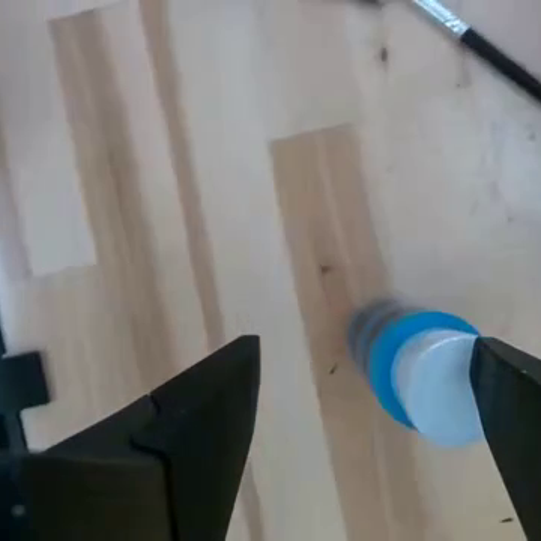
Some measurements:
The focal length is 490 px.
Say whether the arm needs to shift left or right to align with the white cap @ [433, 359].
right
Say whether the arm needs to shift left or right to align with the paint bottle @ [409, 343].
right
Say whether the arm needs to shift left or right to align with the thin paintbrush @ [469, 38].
right
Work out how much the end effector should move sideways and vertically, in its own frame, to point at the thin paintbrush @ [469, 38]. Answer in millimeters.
right: 50 mm, then up: 76 mm
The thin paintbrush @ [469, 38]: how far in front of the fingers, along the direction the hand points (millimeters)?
125 mm
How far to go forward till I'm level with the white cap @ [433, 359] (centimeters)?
0.6 cm
